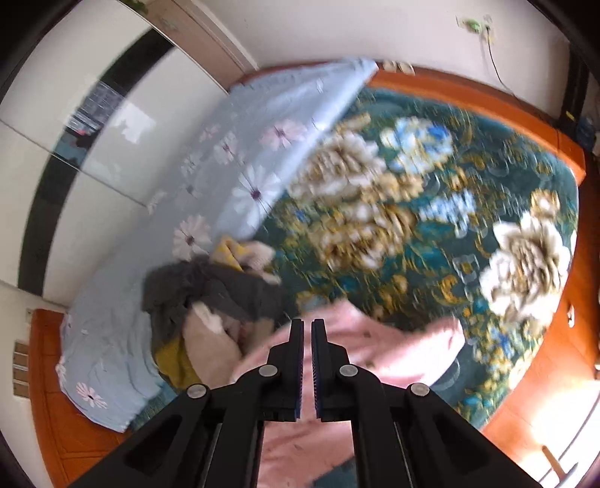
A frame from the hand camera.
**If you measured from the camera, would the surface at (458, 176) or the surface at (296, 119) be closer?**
The surface at (458, 176), by the look of it.

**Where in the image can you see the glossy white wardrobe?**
(124, 149)

